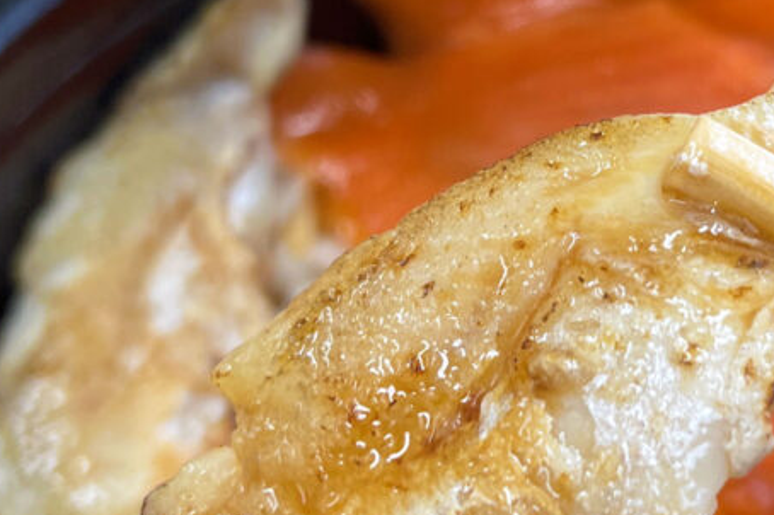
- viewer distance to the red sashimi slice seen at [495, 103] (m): 0.154
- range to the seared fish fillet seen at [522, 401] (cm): 8.9
